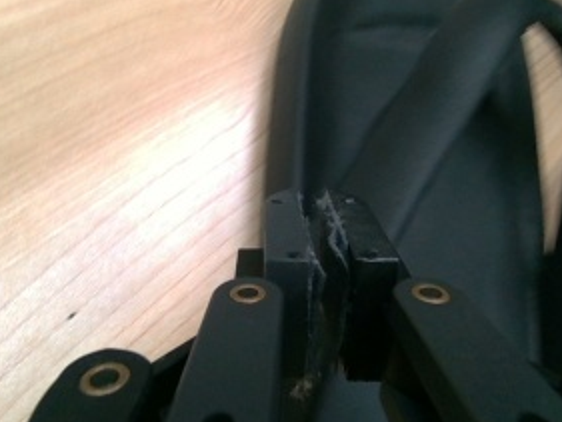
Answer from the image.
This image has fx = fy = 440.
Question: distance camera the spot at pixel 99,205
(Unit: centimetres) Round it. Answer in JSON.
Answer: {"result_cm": 15}

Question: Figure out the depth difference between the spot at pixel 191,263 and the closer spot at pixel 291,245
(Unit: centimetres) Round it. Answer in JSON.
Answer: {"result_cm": 7}

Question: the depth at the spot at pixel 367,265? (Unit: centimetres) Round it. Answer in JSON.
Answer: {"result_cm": 8}

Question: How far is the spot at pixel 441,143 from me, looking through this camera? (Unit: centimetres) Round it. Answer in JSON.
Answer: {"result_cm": 11}

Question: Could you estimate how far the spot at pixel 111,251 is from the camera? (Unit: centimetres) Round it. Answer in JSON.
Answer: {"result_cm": 14}

